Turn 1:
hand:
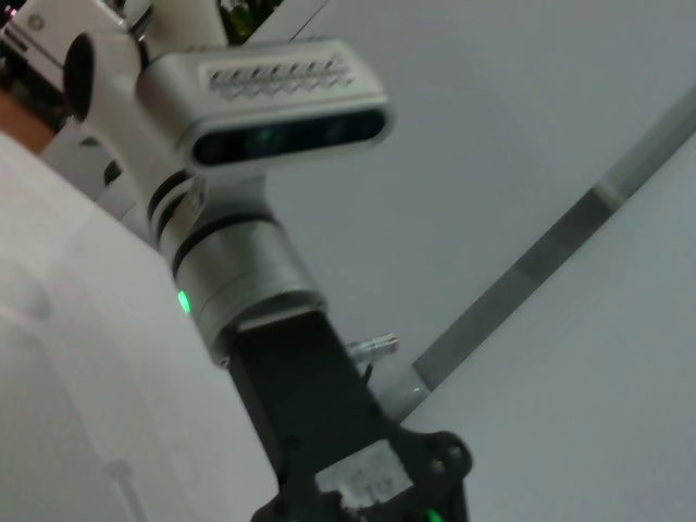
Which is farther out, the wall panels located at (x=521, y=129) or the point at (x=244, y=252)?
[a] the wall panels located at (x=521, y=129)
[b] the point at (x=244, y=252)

a

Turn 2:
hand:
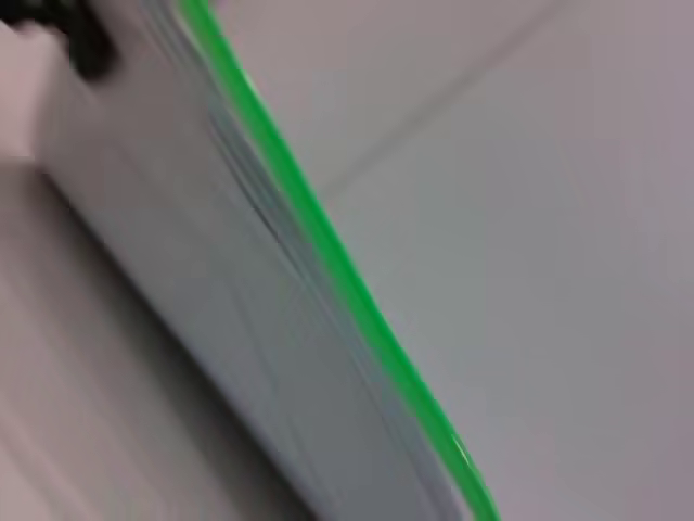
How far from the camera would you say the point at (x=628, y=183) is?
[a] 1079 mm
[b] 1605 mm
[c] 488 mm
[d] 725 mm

c

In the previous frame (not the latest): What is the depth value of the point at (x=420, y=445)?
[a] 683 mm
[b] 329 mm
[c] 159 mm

b

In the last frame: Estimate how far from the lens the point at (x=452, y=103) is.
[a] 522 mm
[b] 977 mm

a

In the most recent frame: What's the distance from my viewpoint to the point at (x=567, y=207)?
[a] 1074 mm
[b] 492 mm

b

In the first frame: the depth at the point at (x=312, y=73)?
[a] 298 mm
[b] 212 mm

a

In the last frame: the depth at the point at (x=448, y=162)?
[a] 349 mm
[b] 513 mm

b

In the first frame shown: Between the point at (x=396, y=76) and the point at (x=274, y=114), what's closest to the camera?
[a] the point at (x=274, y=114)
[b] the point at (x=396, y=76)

a

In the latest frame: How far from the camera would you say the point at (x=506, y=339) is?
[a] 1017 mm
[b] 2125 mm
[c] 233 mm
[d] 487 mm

d

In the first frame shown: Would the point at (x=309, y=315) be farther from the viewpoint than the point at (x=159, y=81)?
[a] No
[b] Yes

b

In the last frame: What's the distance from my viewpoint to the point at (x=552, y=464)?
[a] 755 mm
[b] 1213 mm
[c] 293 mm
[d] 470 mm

d

